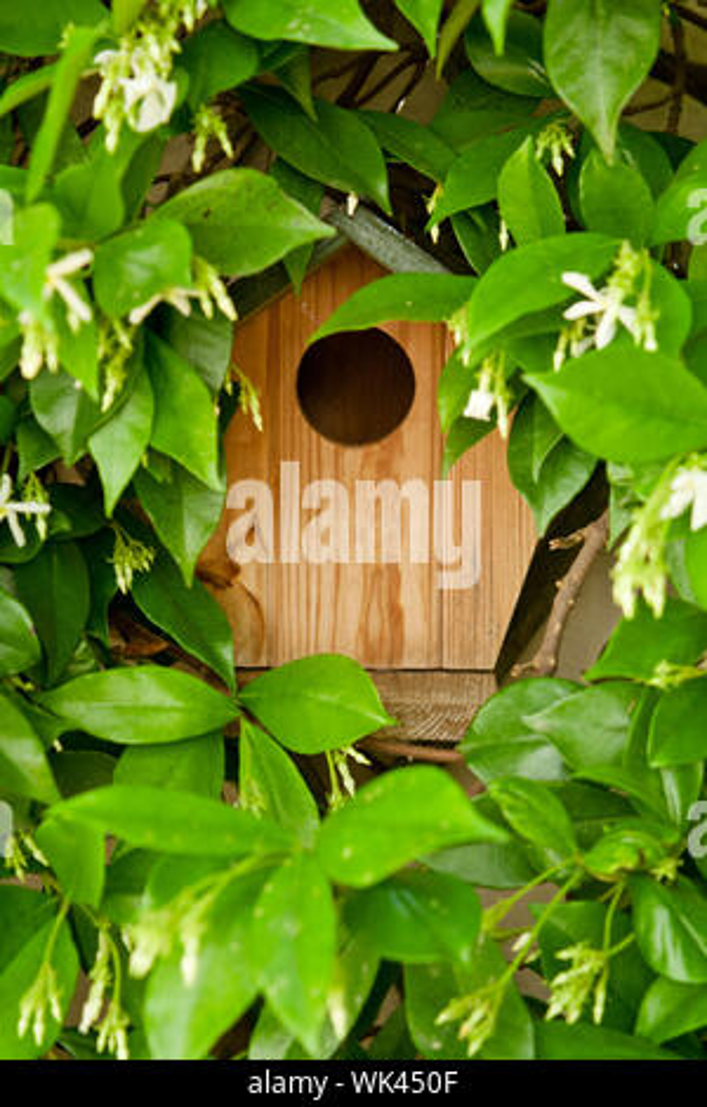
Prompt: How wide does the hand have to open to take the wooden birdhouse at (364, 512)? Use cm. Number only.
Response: 10.7

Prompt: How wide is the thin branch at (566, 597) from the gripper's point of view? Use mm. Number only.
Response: 7

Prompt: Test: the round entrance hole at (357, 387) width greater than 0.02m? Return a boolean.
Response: True

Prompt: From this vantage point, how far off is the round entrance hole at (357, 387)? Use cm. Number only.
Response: 63.6

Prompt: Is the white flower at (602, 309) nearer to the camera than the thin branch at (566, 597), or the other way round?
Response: white flower

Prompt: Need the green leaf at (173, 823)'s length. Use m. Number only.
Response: 0.056

